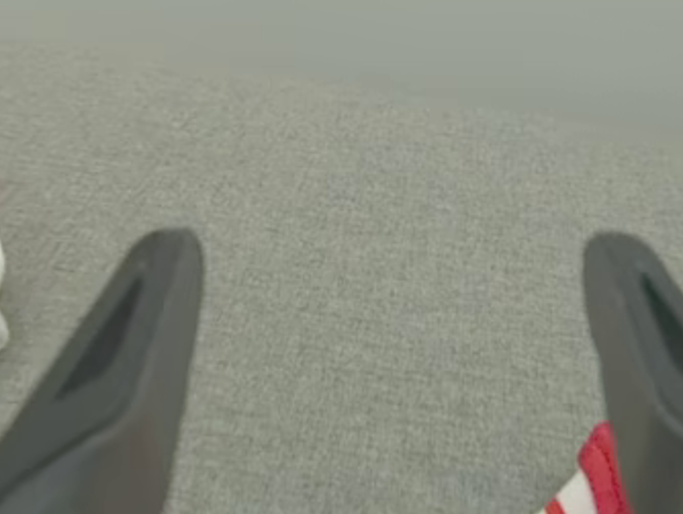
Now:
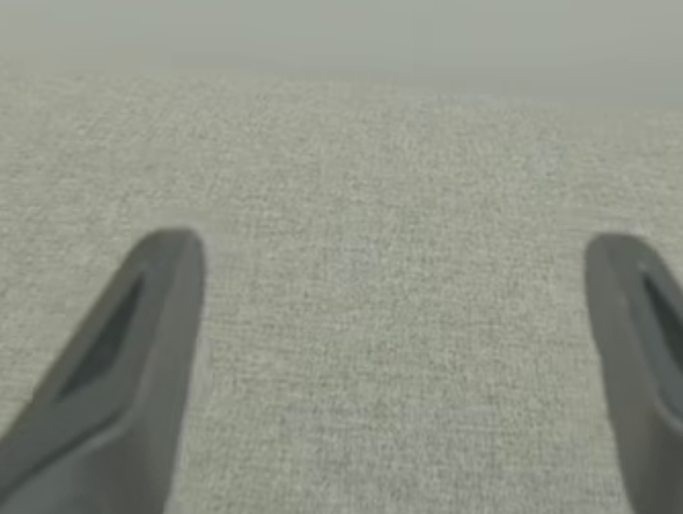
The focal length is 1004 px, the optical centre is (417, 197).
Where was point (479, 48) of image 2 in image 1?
[552, 75]
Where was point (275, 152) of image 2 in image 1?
[363, 156]
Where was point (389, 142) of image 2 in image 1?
[474, 155]
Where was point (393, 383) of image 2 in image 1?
[476, 384]
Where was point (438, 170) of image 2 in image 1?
[522, 186]
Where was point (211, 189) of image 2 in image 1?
[301, 187]
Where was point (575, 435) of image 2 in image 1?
hidden
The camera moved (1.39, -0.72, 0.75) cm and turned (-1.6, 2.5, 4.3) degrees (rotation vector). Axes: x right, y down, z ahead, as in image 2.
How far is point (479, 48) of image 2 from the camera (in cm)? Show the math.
In image 1: (552, 75)
Lens distortion: small
Corrected for the turn = (552, 75) rotated by (1.6, -2.5, -4.3) degrees = (498, 39)
Shift in x = 498 − 479 = 19 px
Pixels from centre = 498 − 417 = 81 px
Depth = (focal length × move right − pixels from centre × move ahead) ÷ shift = (1004 × 1.39 − 81 × 0.75) ÷ 19 = (1395.56 − 60.75) ÷ 19 = 1334.81 ÷ 19 = 70.3 cm
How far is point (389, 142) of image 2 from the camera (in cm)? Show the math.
In image 1: (474, 155)
Lens distortion: small
Corrected for the turn = (474, 155) rotated by (1.6, -2.5, -4.3) degrees = (426, 124)
Shift in x = 426 − 389 = 37 px
Pixels from centre = 426 − 417 = 9 px
Depth = (focal length × move right − pixels from centre × move ahead) ÷ shift = (1004 × 1.39 − 9 × 0.75) ÷ 37 = (1395.56 − 6.75) ÷ 37 = 1388.81 ÷ 37 = 37.5 cm
